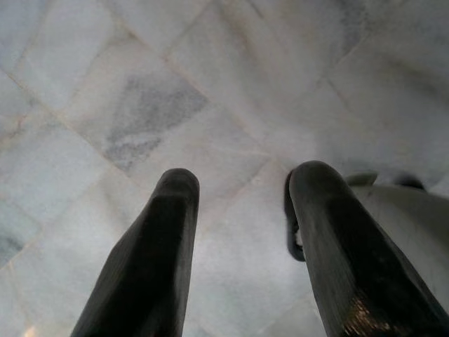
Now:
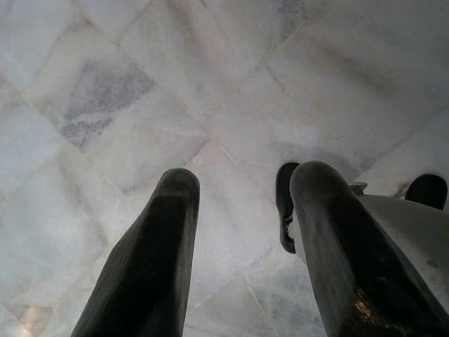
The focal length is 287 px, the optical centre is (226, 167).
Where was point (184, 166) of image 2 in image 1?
[243, 187]
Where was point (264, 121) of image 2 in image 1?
[327, 138]
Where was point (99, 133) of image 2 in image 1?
[148, 155]
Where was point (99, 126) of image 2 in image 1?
[147, 147]
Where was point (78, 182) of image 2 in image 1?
[125, 209]
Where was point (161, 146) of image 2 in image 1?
[216, 167]
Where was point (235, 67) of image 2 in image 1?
[295, 82]
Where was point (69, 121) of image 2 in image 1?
[113, 143]
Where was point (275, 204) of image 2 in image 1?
hidden
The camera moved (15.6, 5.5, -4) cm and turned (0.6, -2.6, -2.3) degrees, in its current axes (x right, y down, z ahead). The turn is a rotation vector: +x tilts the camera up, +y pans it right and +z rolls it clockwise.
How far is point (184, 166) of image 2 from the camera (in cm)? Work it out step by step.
Match in image 1: (243, 187)
Lens distortion: small
With the camera's turn undone = (243, 187) rotated by (-0.6, 2.6, 2.3) degrees = (255, 191)
Parallax in x = 255 - 184 = 71 px
Pixels from centre = 255 - 226 = 29 px
Depth = (focal length × move right - pixels from centre × move ahead) / parallax = (287 × 15.6 - 29 × (-4)) / 71 = (4477.2 - (-116)) / 71 = 4593.2 / 71 = 64.7 cm
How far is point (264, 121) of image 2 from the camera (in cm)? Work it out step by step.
Match in image 1: (327, 138)
Lens distortion: small
With the camera's turn undone = (327, 138) rotated by (-0.6, 2.6, 2.3) degrees = (343, 145)
Parallax in x = 343 - 264 = 79 px
Pixels from centre = 343 - 226 = 117 px
Depth = (focal length × move right - pixels from centre × move ahead) / parallax = (287 × 15.6 - 117 × (-4)) / 79 = (4477.2 - (-468)) / 79 = 4945.2 / 79 = 62.6 cm
